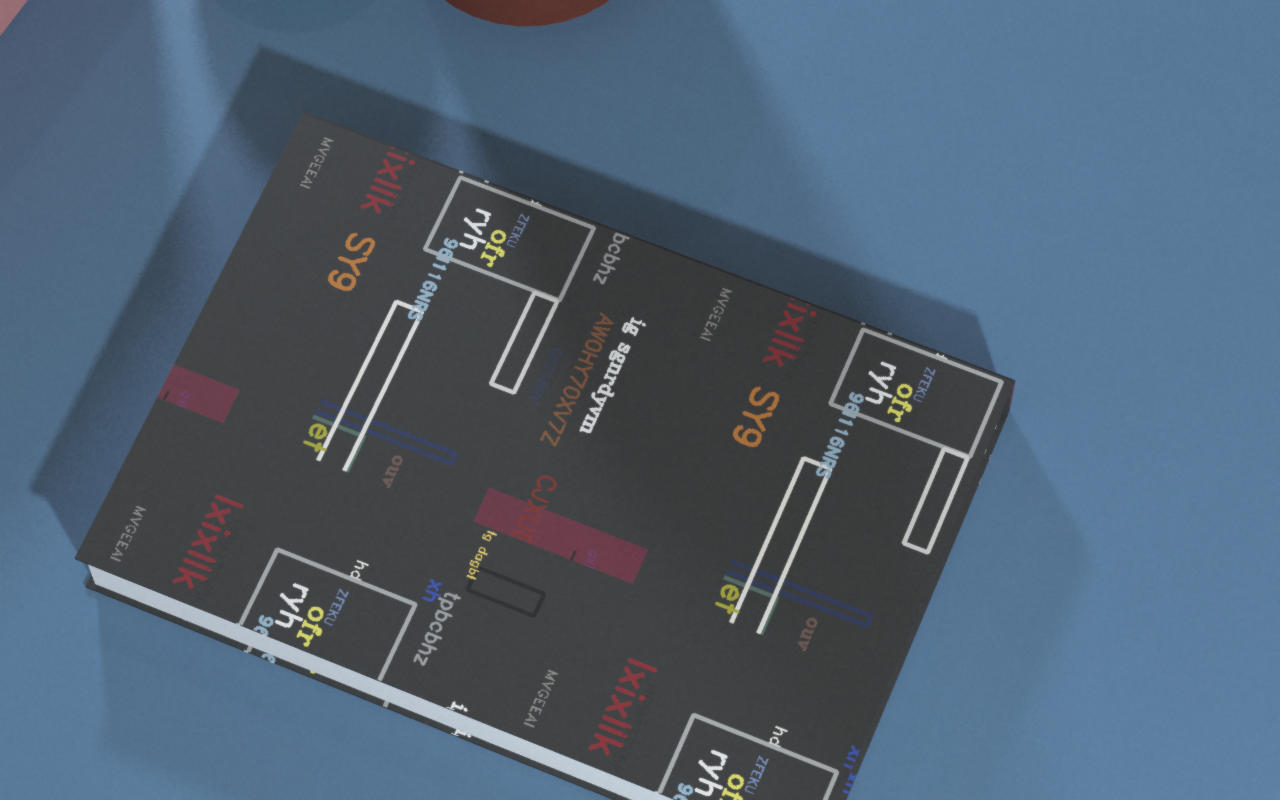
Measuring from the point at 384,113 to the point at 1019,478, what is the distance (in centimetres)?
19.0

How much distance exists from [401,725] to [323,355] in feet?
0.31

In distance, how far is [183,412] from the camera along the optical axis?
0.97 metres

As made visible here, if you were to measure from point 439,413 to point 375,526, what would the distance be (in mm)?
33

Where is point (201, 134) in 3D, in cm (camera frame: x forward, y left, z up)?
(102.7, 11.3, 6.9)

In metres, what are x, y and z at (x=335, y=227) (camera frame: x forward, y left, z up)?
(0.993, 0.076, 0.043)

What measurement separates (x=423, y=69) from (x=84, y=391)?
12.3 cm

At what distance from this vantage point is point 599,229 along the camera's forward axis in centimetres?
99.3

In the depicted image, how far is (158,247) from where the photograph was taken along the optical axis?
101.4 cm

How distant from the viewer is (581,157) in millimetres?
1023

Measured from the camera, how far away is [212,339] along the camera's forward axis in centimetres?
98.1

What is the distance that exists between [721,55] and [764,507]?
0.14 m

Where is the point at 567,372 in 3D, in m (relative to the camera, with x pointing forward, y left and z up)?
(0.977, 0.018, 0.007)

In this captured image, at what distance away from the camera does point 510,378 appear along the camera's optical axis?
97.6cm

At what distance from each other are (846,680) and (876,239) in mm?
128

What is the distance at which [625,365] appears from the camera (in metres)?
0.98

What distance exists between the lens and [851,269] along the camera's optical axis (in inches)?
39.76

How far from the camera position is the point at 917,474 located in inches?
38.01
